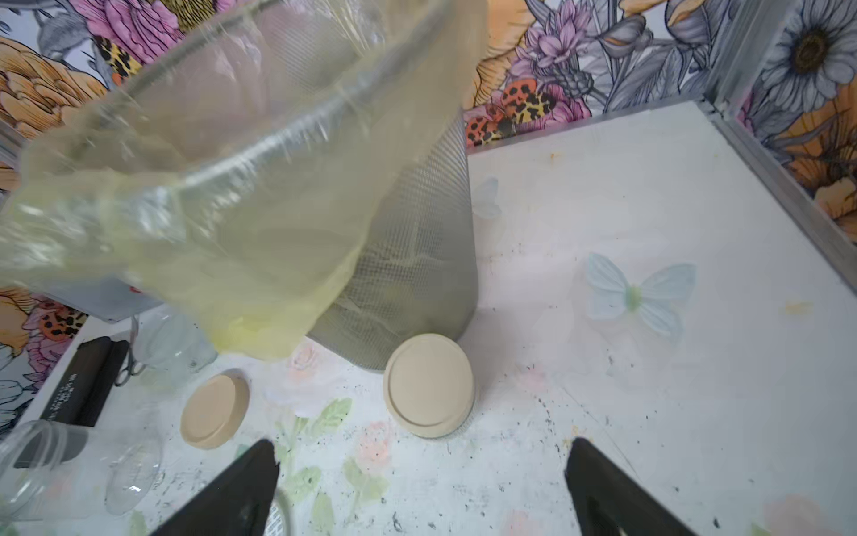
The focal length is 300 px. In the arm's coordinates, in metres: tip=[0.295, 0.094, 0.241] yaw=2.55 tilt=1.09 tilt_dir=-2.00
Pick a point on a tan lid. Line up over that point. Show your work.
Tan lid: pixel (430, 389)
Spot straight below the gripper: (494, 486)
Gap right in the image ~ -0.042 m
Gap up in the image ~ 0.066 m
Image right, in the arm's axes = (cos(yaw), sin(yaw)) = (cos(2.55), sin(2.55)) = (-0.830, 0.558)
Image up, in the arm's axes = (-sin(yaw), cos(yaw)) = (-0.558, -0.830)
Move = gap right * image right + gap up * image up = -0.042 * (-0.830, 0.558) + 0.066 * (-0.558, -0.830) = (-0.002, -0.078) m
New position = tip + move = (0.295, 0.094) + (-0.002, -0.078) = (0.293, 0.016) m
Length of the move = sqrt((-0.002)**2 + (-0.078)**2) = 0.078 m
Lined up before moving (within 0.02 m)? 0.078 >= 0.02, so no
